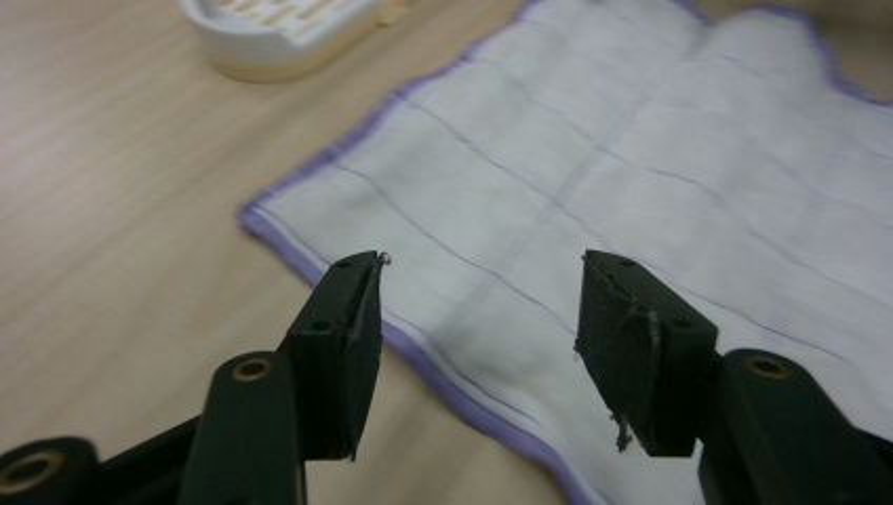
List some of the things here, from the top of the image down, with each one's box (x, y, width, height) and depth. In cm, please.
1. white cloth: [240, 0, 653, 505]; 20.3 cm
2. white plastic soap dish: [181, 0, 232, 82]; 19.3 cm

